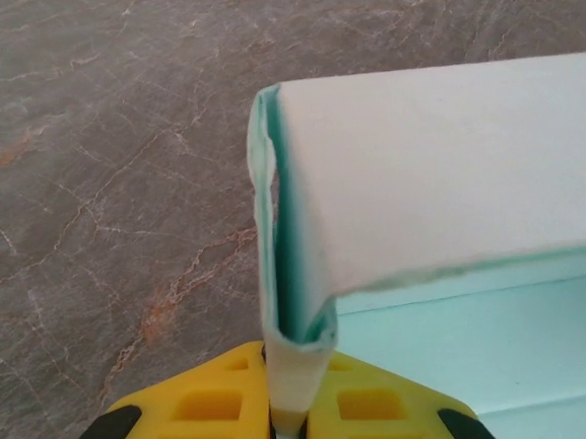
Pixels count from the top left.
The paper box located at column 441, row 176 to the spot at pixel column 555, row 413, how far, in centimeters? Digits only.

12.2

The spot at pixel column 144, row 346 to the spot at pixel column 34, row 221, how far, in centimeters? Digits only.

6.8

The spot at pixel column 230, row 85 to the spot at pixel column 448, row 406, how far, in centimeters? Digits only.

17.7

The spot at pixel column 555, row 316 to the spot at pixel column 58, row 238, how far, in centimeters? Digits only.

18.4

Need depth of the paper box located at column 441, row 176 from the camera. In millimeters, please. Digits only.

52

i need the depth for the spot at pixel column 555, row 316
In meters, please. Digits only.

0.140

